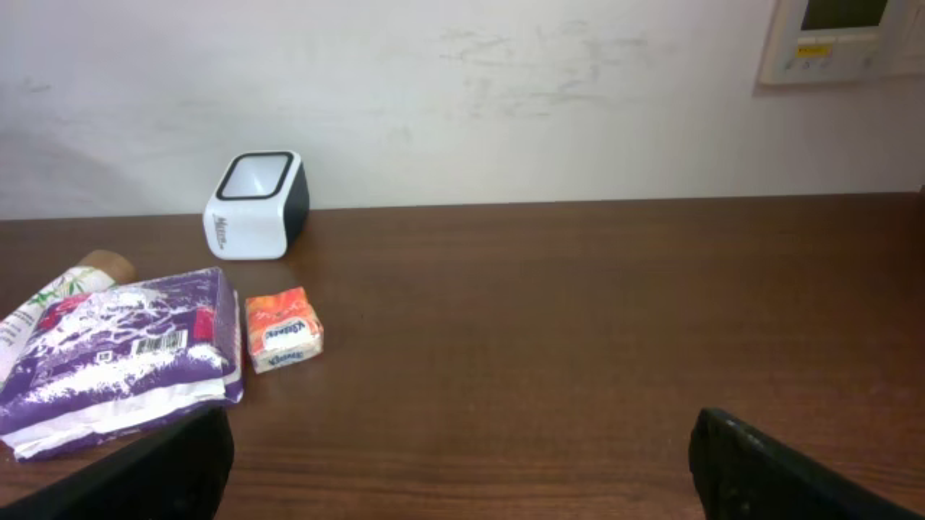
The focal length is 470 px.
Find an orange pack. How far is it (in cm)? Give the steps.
Pixel: (284, 325)
Edge pixels: (249, 337), (317, 317)
Size in pixels = sqrt((317 - 249)**2 + (337 - 317)**2) = 71 px
Real size ~ 5.2 cm
Depth = focal length * real size / size in pixels = 470 * 5.2 / 71 = 34.4 cm
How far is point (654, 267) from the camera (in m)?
0.467
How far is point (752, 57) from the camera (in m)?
0.535
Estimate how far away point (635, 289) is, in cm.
43.6
